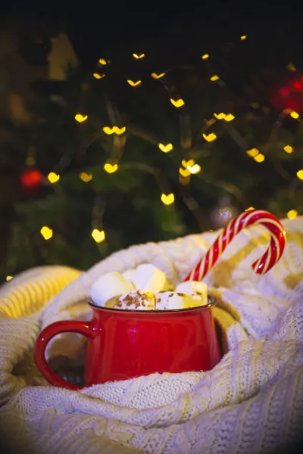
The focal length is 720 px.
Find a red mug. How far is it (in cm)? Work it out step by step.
Position in the image: (137, 343)
Edge pixels: (34, 354), (216, 336)
Size in the image = √((216 − 34)² + (354 − 336)²) = 183 px
Real size ≈ 12.0 cm
Distance from the camera = focal length × real size / size in the image = 720 × 12.0 / 183 = 47.2 cm
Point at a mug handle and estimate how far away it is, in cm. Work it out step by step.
Position in the image: (45, 340)
Edge pixels: (46, 379), (70, 320)
Size in the image = √((70 − 46)² + (379 − 320)²) = 64 px
Real size ≈ 4.3 cm
Distance from the camera = focal length × real size / size in the image = 720 × 4.3 / 64 = 48.4 cm
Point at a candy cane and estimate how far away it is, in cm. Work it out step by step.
Position in the image: (233, 231)
Edge pixels: (185, 279), (282, 226)
Size in the image = √((282 − 185)² + (279 − 226)²) = 111 px
Real size ≈ 8.2 cm
Distance from the camera = focal length × real size / size in the image = 720 × 8.2 / 111 = 53.2 cm
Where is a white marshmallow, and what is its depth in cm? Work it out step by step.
Position in the image: (175, 300)
Edge pixels: (156, 300), (200, 302)
Size in the image = √((200 − 156)² + (302 − 300)²) = 44 px
Real size ≈ 2.9 cm
Distance from the camera = focal length × real size / size in the image = 720 × 2.9 / 44 = 47.5 cm
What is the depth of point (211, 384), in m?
0.43
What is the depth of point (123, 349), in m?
0.47
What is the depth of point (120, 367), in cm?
47.0
